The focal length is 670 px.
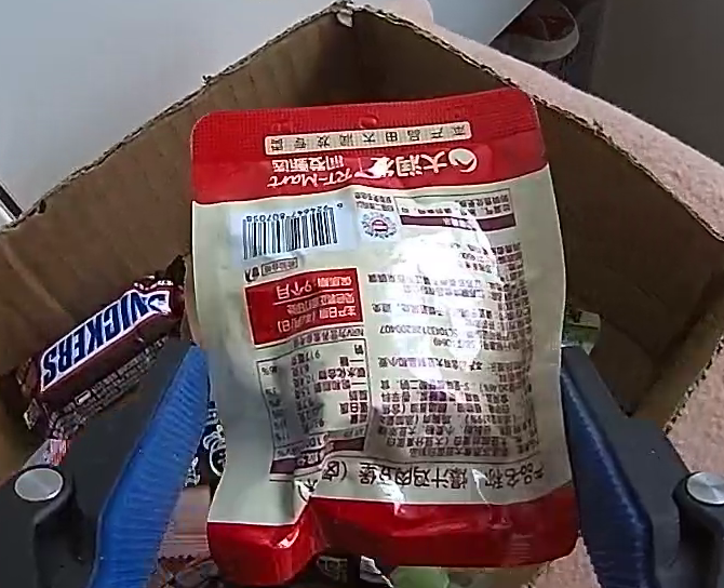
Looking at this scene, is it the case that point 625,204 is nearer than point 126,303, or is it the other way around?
point 625,204

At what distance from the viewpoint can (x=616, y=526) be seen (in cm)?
8.0

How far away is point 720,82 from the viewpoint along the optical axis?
2.162ft

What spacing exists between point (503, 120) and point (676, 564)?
3.84 inches

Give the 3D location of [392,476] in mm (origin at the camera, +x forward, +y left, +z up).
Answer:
(108, -5, -30)

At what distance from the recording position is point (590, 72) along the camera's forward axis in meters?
0.783

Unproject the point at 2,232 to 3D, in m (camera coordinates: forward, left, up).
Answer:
(0.189, 0.114, 0.016)

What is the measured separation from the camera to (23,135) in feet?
0.720

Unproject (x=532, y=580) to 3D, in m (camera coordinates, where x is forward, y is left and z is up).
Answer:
(0.129, -0.035, -0.062)

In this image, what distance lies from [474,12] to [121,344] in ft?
1.125

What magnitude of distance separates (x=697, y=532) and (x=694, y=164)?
210mm

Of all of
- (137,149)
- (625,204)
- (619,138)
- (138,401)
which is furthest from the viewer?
(619,138)

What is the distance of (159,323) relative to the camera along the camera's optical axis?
0.700ft

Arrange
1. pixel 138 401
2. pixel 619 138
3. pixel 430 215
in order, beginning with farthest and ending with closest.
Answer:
pixel 619 138 → pixel 430 215 → pixel 138 401

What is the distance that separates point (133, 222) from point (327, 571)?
5.28 inches

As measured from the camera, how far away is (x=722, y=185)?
23.7 cm

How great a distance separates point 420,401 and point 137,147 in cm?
14.0

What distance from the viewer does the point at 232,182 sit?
132 millimetres

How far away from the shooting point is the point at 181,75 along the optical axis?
0.869 feet

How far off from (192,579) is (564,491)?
10.8 centimetres

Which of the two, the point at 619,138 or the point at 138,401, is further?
the point at 619,138

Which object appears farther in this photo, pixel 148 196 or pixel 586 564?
pixel 148 196

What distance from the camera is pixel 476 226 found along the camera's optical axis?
0.127 meters
